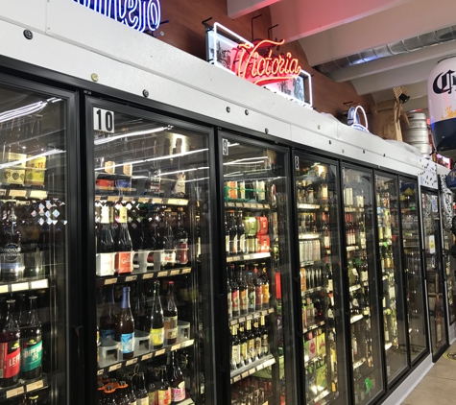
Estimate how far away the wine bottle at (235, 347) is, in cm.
280.7
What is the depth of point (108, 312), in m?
2.238
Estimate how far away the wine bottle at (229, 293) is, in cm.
282.2
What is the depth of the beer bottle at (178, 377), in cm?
245.2
